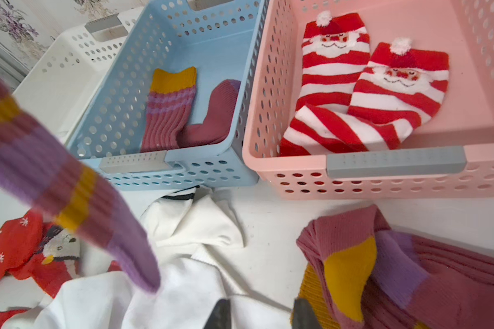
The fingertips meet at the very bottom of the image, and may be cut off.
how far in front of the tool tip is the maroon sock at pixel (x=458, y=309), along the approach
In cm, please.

4.6

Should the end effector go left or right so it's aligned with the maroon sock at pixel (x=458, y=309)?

right

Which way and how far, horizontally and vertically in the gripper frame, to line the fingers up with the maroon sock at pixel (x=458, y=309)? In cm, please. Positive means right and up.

[11.8, -6.0]

